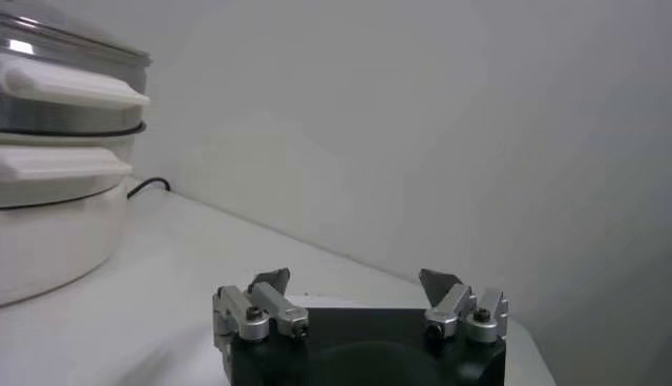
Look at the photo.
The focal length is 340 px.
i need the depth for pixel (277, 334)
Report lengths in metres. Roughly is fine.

around 0.15 metres

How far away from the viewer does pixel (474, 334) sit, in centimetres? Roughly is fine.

around 15 centimetres

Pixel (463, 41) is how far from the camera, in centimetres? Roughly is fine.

around 47 centimetres

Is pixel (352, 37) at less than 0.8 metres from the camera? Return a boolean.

true

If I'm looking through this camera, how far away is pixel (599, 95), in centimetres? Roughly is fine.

around 44 centimetres

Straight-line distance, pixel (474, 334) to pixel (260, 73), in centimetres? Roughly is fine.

around 52 centimetres

